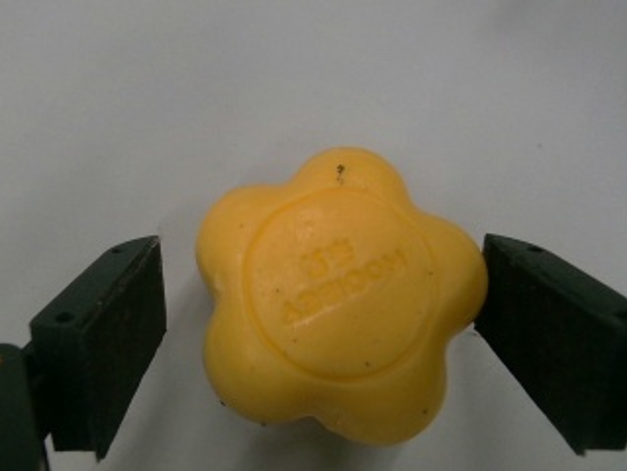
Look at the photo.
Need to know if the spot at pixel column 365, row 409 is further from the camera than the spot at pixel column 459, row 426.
no
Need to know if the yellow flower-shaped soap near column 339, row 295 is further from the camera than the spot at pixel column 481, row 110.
no
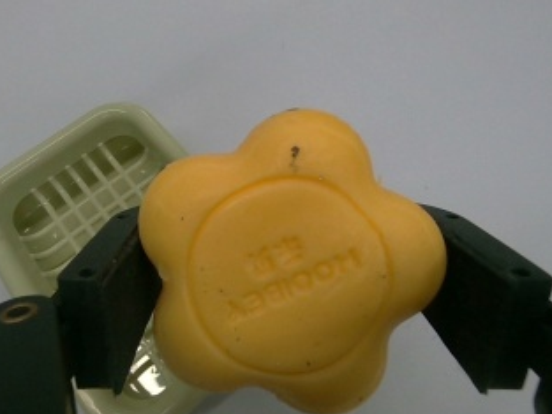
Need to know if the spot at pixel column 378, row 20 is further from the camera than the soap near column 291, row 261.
yes
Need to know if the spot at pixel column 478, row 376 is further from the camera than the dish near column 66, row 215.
no
